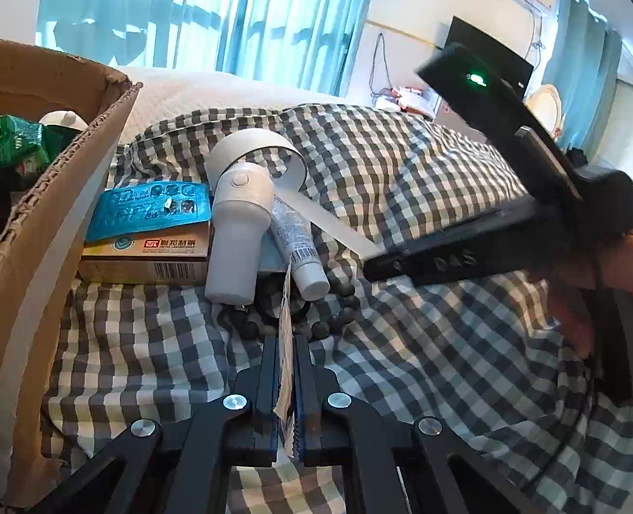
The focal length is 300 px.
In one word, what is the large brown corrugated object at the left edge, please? Box
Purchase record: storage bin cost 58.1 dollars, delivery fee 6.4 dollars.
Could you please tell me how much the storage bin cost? The storage bin cost 58.1 dollars.
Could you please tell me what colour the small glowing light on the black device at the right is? Bright green
How far is the tube at (300, 252) from me, looking through this camera (inches)? A rough figure will do. Leave out the unit. 8
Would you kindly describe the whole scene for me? A black gripper reaches over a checked cloth in a bright room, with a thin, pale item standing between its jaws. Several small items, including white containers and a packet, are grouped ahead of it, with an open container at the left. A hand holds a black device on the right, and there are curtains in the background.
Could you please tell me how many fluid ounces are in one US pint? There are 16 US fluid ounces in one US pint.
